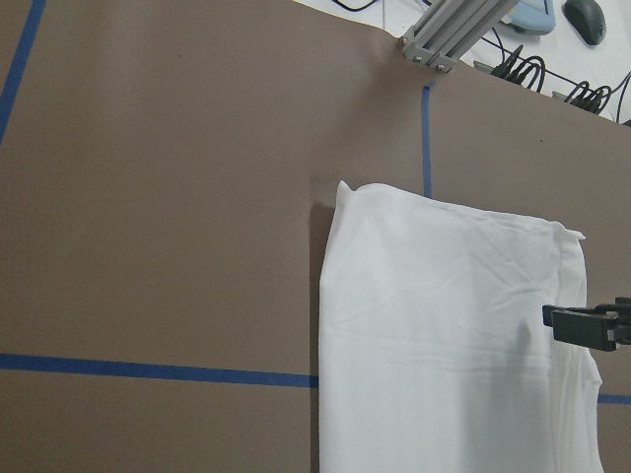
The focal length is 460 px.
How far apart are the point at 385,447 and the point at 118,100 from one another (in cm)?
37.3

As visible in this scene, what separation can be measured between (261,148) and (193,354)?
19.7 cm

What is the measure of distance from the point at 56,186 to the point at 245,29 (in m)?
0.24

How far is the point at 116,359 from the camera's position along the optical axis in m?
0.33

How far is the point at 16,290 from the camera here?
1.052ft

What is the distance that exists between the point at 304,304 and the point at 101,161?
0.675ft

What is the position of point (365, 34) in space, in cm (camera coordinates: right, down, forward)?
(5.7, -23.7, 53.2)

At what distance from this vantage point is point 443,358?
1.443 feet

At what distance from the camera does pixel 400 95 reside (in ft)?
1.73

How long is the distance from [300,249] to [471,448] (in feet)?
0.79

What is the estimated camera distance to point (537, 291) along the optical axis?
1.690 ft

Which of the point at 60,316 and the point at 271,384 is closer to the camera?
the point at 60,316

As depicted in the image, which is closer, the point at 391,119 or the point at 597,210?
the point at 391,119

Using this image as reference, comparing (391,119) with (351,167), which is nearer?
(351,167)

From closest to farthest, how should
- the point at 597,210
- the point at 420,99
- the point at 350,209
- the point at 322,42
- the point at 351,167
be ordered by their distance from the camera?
the point at 350,209
the point at 351,167
the point at 322,42
the point at 420,99
the point at 597,210

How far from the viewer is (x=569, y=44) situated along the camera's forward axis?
891mm

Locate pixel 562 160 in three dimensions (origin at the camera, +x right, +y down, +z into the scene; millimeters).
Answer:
(329, -106, 611)

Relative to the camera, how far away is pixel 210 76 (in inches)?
17.08

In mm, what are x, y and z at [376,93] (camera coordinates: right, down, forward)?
(67, -163, 513)

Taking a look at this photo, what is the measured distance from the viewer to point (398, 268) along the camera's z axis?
1.478 ft

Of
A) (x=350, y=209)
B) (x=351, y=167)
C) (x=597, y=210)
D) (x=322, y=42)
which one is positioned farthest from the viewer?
(x=597, y=210)

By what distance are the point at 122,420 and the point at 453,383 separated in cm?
28.9

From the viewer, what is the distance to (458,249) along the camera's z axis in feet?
1.60
